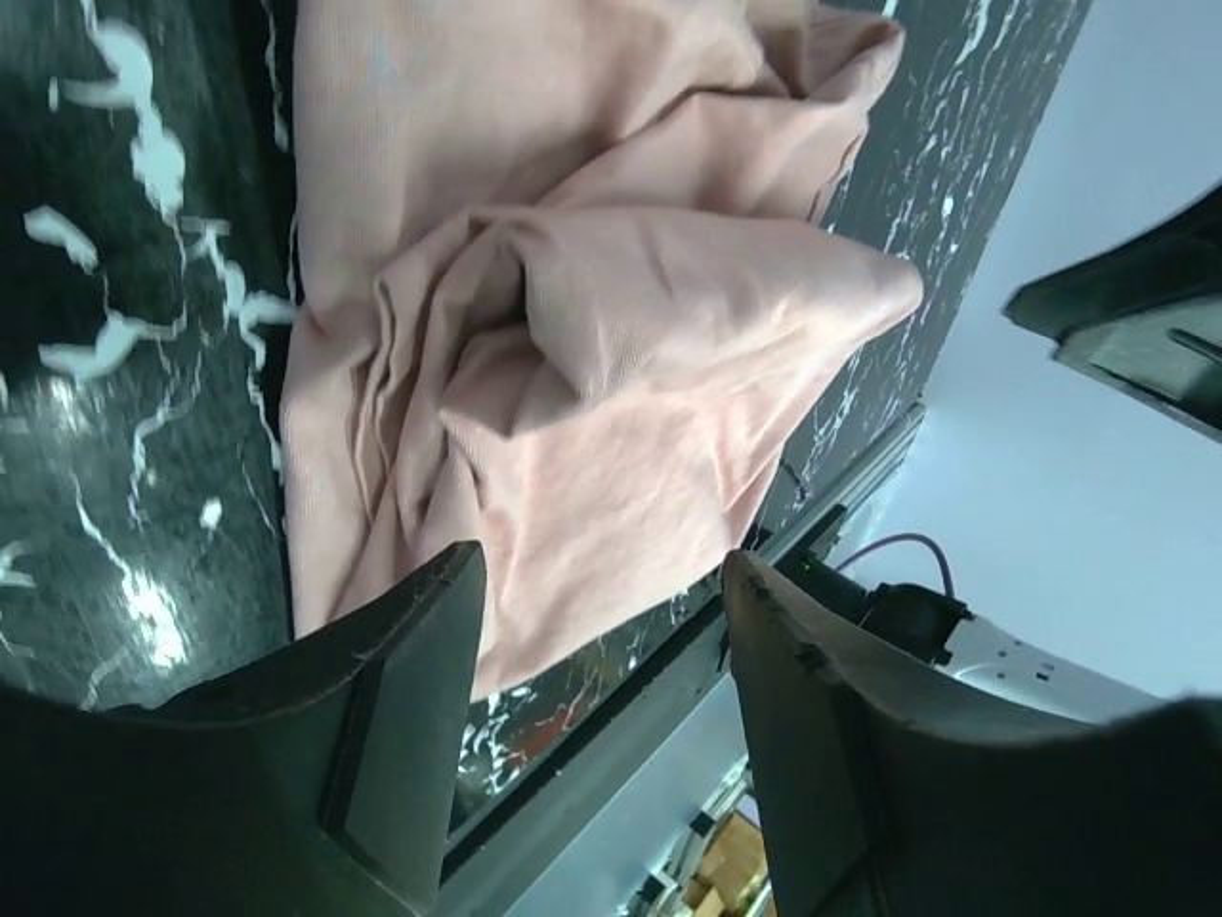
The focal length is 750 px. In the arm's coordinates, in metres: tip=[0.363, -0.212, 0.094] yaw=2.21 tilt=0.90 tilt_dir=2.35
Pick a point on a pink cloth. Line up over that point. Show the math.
Pink cloth: pixel (579, 314)
Going straight down, the gripper lands at: (414, 439)
Offset right in the image ≈ 0.018 m
Offset up in the image ≈ 0.040 m
Image right, in the arm's axes = (cos(yaw), sin(yaw)) = (cos(2.21), sin(2.21)) = (-0.597, 0.803)
Image up, in the arm's axes = (-sin(yaw), cos(yaw)) = (-0.803, -0.597)
Move = offset right * image right + offset up * image up = 0.018 * (-0.597, 0.803) + 0.040 * (-0.803, -0.597) = (-0.043, -0.009) m
Target = tip + move = (0.363, -0.212) + (-0.043, -0.009) = (0.320, -0.221) m
Length of the move = sqrt((-0.043)^2 + (-0.009)^2) = 0.044 m
Lined up before moving (within 0.02 m)? 0.044 >= 0.02, so no
